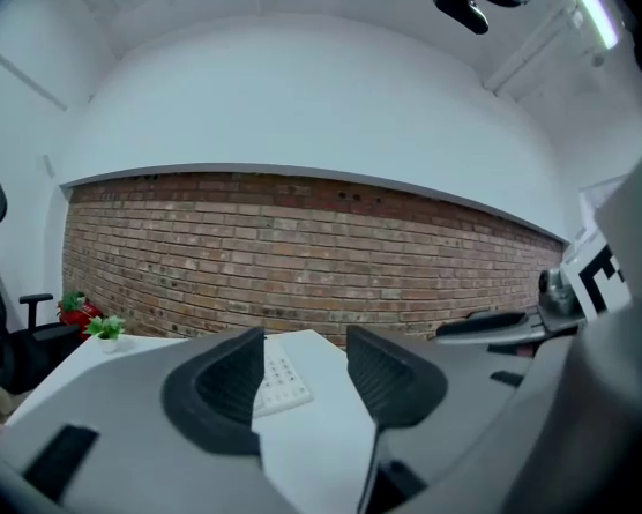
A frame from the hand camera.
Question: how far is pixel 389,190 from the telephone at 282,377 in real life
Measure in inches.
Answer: 35.5

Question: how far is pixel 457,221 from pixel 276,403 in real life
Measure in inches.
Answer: 47.1

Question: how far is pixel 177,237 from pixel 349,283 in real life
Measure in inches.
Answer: 34.9

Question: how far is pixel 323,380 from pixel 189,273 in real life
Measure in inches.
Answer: 29.7

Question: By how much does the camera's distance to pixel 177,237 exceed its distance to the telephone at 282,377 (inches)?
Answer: 14.6

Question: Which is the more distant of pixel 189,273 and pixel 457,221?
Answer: pixel 457,221

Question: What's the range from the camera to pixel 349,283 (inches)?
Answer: 31.8

